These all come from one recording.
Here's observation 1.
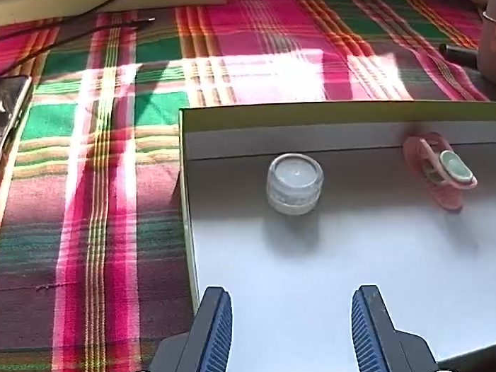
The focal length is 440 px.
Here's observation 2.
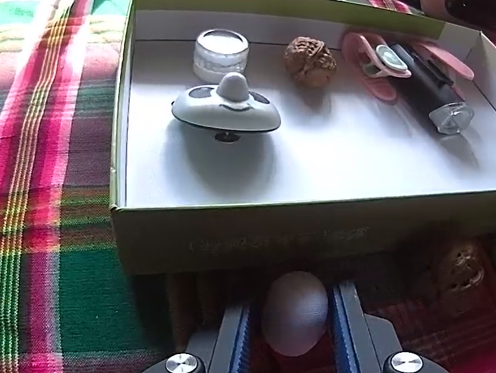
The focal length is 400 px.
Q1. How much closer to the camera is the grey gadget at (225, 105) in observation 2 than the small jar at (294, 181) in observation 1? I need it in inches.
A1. 2.3 inches

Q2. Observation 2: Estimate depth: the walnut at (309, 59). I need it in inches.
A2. 7.5 inches

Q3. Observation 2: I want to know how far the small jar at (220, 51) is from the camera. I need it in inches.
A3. 7.2 inches

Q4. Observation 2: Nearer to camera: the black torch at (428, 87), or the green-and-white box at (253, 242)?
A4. the green-and-white box

